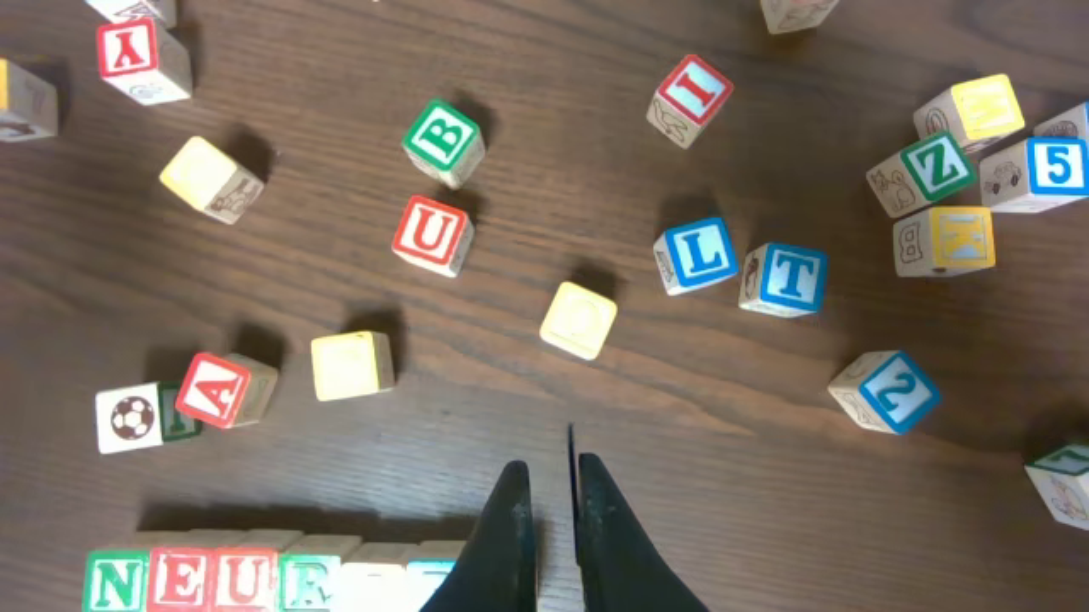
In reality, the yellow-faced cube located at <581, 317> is 3.0 cm wide.
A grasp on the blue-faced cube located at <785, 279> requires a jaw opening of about 3.7 cm.
